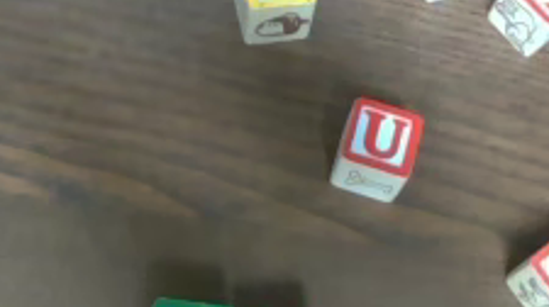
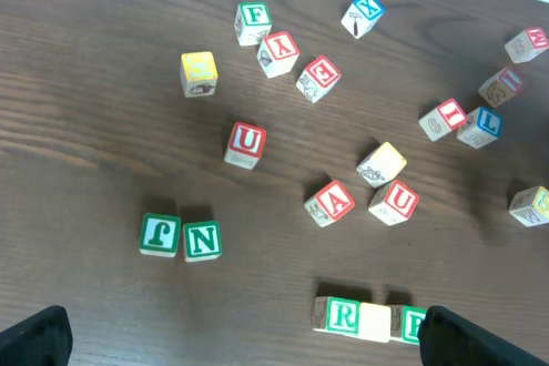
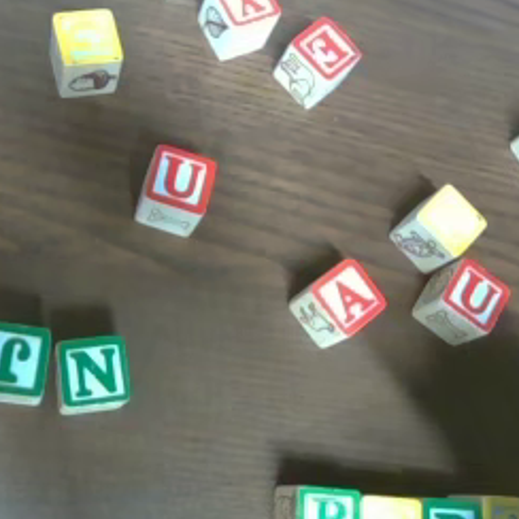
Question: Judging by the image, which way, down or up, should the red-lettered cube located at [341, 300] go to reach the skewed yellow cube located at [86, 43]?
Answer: up

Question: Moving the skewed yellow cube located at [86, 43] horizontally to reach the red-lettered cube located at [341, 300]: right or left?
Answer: right

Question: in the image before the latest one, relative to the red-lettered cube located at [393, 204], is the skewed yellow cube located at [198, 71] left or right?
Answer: left

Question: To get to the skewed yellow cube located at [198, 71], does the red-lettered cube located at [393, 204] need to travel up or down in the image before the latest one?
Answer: up

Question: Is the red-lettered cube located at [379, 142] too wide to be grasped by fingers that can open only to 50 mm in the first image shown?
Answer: No

